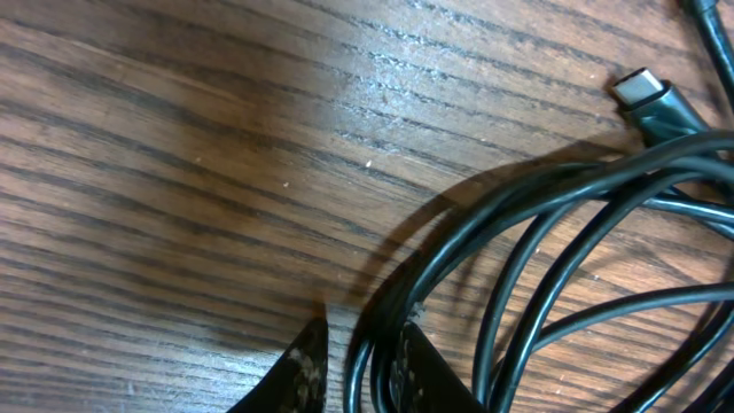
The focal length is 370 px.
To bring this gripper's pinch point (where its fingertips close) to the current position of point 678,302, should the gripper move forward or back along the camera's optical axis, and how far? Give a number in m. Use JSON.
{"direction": "forward", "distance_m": 0.018}

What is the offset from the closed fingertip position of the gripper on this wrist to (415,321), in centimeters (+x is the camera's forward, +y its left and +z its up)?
(0.7, -1.4, 0.2)

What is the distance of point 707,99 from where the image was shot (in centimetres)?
10.2

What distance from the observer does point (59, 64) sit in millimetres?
70

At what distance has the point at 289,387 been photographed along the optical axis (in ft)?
0.200

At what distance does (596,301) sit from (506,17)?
8.7cm

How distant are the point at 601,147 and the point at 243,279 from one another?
99 mm

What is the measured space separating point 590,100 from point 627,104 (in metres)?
0.010

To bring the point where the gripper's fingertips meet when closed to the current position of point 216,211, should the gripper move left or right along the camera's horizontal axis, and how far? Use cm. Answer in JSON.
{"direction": "left", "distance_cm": 3.3}

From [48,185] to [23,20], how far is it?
0.101ft

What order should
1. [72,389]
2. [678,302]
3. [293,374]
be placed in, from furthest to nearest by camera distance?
[678,302] > [72,389] > [293,374]

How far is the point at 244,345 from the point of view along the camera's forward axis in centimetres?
9.4

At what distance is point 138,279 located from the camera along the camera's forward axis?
84mm

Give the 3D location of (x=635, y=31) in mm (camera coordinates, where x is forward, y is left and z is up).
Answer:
(92, -67, 44)

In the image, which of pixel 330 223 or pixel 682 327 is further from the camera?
pixel 682 327

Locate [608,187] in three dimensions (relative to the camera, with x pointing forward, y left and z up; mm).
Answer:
(90, -59, 5)

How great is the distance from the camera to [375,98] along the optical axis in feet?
0.274

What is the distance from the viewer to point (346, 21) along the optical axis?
78 mm

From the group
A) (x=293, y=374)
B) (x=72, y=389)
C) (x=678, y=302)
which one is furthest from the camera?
(x=678, y=302)

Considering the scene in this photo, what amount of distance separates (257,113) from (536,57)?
0.067 m

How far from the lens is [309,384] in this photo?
0.238 feet

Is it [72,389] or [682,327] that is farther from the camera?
[682,327]

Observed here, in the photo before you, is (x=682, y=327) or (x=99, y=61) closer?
(x=99, y=61)

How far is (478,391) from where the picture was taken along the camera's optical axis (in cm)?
10.7

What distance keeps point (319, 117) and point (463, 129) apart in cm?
3.5

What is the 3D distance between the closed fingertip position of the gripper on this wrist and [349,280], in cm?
1.6

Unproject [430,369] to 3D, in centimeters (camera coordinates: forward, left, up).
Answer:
(6.7, -1.1, -2.9)
